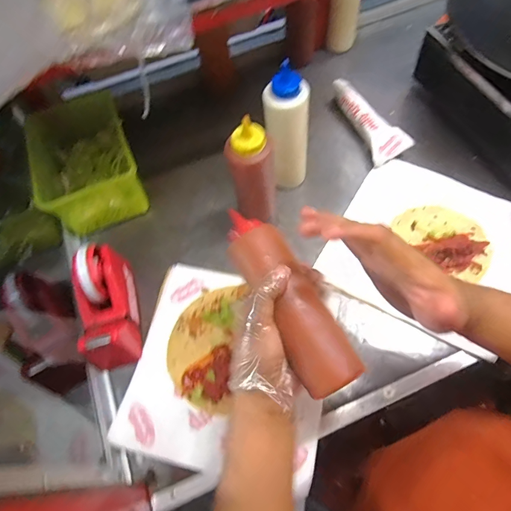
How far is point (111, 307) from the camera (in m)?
0.480
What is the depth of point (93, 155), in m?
0.575
